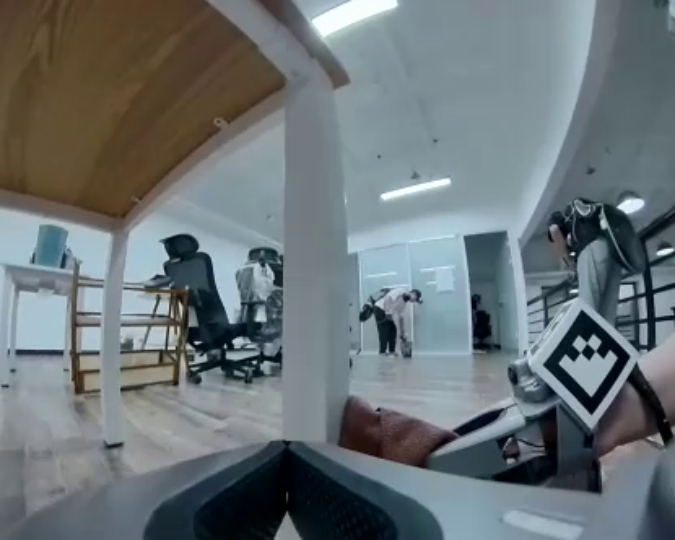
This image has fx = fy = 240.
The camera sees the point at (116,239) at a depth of 58 cm.
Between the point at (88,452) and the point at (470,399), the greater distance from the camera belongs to the point at (470,399).
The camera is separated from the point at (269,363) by 231 cm.
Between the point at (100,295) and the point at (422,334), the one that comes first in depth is the point at (100,295).
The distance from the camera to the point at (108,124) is 31 cm.
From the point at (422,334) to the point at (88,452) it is 508 cm.
